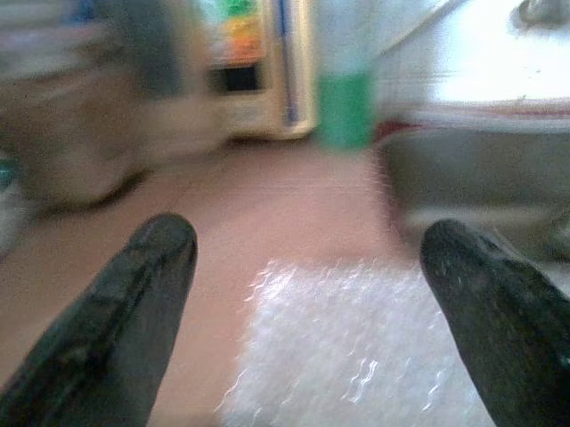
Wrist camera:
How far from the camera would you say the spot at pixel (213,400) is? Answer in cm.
16.3 cm.
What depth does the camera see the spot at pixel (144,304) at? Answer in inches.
2.6 in.
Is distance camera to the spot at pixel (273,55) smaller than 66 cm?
Yep.
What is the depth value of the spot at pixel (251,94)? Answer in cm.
38.3 cm.
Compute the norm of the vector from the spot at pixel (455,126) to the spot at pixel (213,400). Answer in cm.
44.6 cm.
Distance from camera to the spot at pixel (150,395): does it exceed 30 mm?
Yep.
